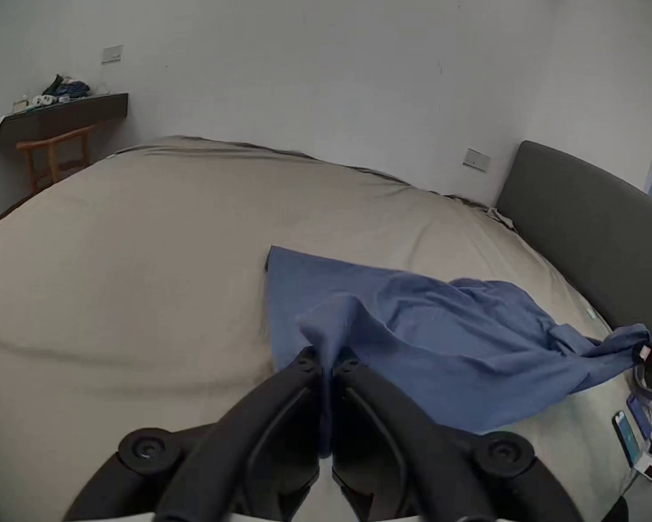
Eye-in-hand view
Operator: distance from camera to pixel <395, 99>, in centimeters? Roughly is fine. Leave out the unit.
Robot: 103
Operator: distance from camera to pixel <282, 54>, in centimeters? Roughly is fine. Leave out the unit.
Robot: 90
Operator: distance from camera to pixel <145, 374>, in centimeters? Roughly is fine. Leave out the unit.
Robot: 22
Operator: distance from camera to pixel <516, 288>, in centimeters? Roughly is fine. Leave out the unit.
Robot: 54
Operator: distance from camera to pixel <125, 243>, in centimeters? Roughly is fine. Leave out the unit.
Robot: 39
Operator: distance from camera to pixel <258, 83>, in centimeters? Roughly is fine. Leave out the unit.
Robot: 98
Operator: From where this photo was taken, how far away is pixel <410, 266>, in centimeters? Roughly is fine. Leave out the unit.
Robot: 56
